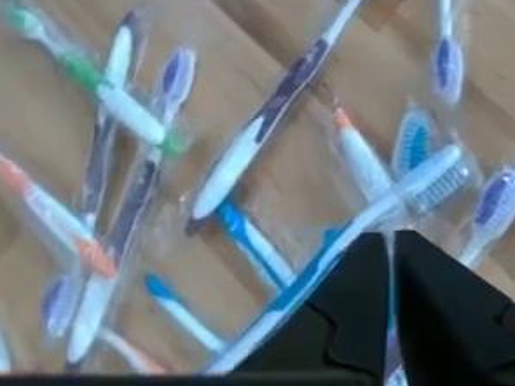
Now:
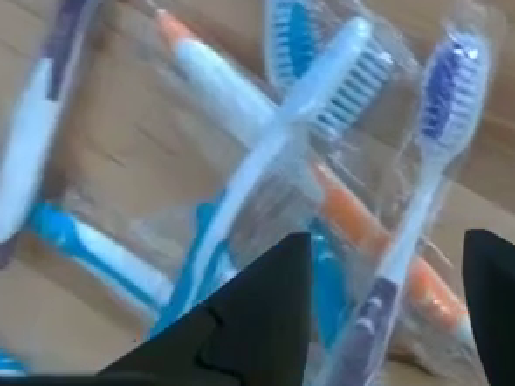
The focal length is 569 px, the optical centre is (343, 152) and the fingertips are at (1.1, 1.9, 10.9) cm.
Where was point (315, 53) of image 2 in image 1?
[424, 157]
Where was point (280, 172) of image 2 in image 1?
[385, 221]
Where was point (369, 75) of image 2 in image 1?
[452, 180]
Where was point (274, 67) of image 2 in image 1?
[398, 159]
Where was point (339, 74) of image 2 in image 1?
[435, 174]
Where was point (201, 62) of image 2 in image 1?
[354, 144]
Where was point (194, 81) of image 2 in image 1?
[347, 154]
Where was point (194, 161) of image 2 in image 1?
[333, 202]
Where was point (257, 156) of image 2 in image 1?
[374, 208]
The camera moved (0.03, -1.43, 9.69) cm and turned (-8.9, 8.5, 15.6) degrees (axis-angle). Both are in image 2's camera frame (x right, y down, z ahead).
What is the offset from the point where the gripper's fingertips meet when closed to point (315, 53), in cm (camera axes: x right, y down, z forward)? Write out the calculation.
Same point in image 1: (424, 157)
Lens distortion: small
Without the rotation = (424, 157) rotated by (8.9, -8.5, -15.6) degrees = (327, 59)
Parallax in x = 327 - 315 = 12 px
Pixels from centre = 327 - 343 = -16 px
Depth = (focal length * move right - pixels from centre * move ahead) / parallax = (569 * 0.03 - (-16) * 9.69) / 12 = (17.07 - (-155.04)) / 12 = 172.11 / 12 = 14.3 cm
Right of the camera = (x - centre x) * depth / focal length = (315 - 343) * 14.3 / 569 = -0.7 cm
Down from the camera = (y - centre y) * depth / focal length = (53 - 152) * 14.3 / 569 = -2.5 cm
Offset = (right, down, depth) - fingertips = (-0.7, -2.5, 14.3) - (1.1, 1.9, 10.9) = (-1.8, -4.4, 3.4) cm
Between the fingers? no
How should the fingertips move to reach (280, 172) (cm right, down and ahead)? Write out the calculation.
Same point in image 1: (385, 221)
Lens distortion: small
Without the rotation = (385, 221) rotated by (8.9, -8.5, -15.6) degrees = (306, 131)
Parallax in y = 131 - 172 = -41 px
Pixels from centre = 131 - 152 = -21 px
Depth = (focal length * move down - pixels from centre * move ahead) / parallax = (569 * (-1.43) - (-21) * 9.69) / (-41) = (-813.67 - (-203.49)) / (-41) = -610.18 / (-41) = 14.9 cm
Right of the camera = (x - centre x) * depth / focal length = (280 - 343) * 14.9 / 569 = -1.6 cm
Down from the camera = (y - centre y) * depth / focal length = (172 - 152) * 14.9 / 569 = 0.5 cm
Offset = (right, down, depth) - fingertips = (-1.6, 0.5, 14.9) - (1.1, 1.9, 10.9) = (-2.7, -1.4, 4.0) cm
Between the fingers? no
